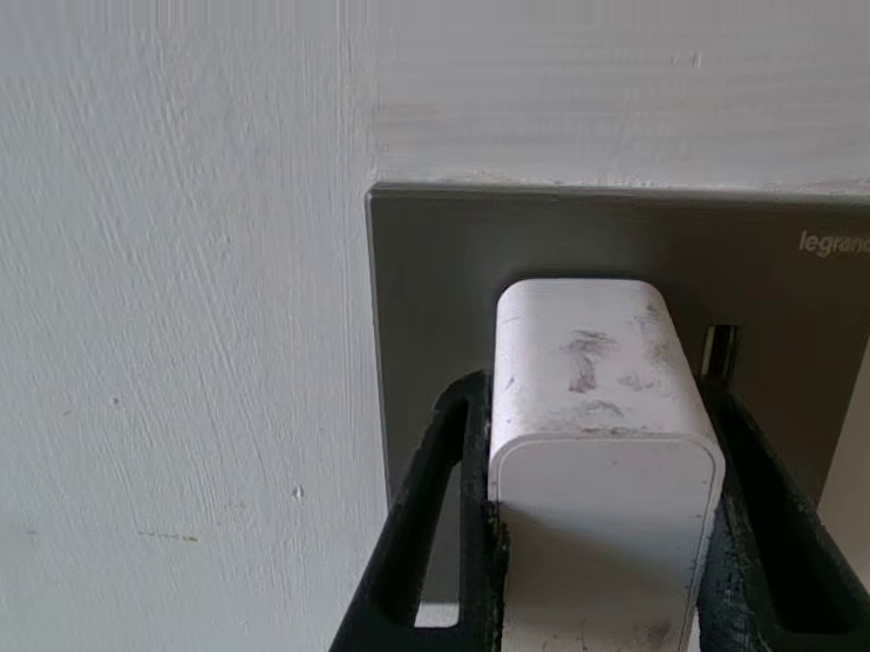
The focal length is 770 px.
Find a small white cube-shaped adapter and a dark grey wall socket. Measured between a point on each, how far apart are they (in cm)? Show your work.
Small white cube-shaped adapter: pixel (606, 459), depth ≈ 9.5 cm
Dark grey wall socket: pixel (768, 265), depth ≈ 12.8 cm
Gap in the image plane ≈ 4.4 cm
Depth gap = 12.8 - 9.5 = 3.3 cm
Straight-line distance = sqrt(gap in the image plane^2 + depth gap^2) = sqrt(4.4^2 + 3.3^2) = 5.5 cm
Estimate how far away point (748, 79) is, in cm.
12.4
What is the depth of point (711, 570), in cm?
10.1
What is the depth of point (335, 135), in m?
0.126
